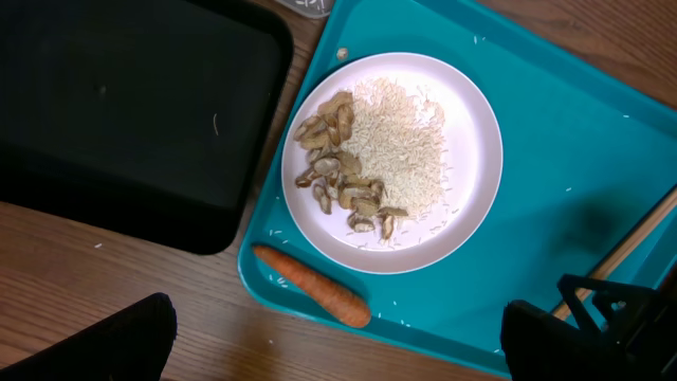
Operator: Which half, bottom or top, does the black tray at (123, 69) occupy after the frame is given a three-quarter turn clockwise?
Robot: bottom
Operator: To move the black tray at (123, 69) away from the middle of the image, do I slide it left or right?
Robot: left
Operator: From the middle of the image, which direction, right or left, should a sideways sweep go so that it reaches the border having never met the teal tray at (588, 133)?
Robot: left
